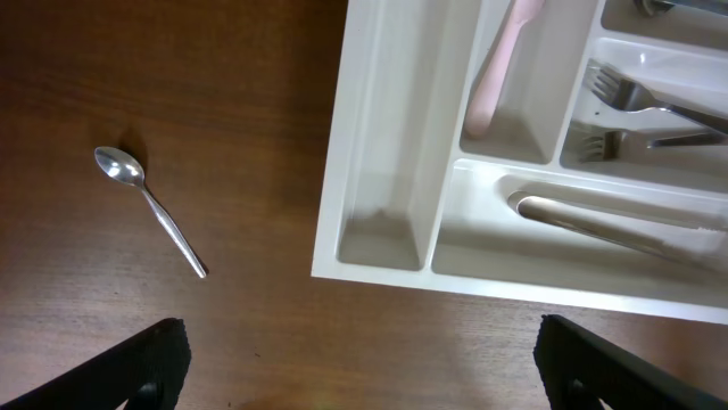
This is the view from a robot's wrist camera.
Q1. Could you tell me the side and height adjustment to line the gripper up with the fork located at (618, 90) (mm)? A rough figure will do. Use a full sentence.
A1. The lateral and vertical move bringing the gripper in line with the fork located at (618, 90) is 218 mm right and 23 mm up.

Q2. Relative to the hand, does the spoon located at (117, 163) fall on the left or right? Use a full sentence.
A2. The spoon located at (117, 163) is positioned to the gripper's left.

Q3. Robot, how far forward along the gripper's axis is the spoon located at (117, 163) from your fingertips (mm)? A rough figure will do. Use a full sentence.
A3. Along the gripper's pointing direction, the spoon located at (117, 163) lies ahead of the fingertips by 212 mm.

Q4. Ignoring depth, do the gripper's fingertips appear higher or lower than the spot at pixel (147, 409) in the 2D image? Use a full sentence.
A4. In the 2D image, the gripper's fingertips appear higher than the spot at pixel (147, 409).

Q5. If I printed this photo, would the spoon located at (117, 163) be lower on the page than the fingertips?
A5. No.

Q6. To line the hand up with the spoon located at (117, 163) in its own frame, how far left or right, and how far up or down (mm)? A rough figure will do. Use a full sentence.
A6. The in-plane displacement from the gripper axis to the spoon located at (117, 163) amounts to 201 mm left and 28 mm down.

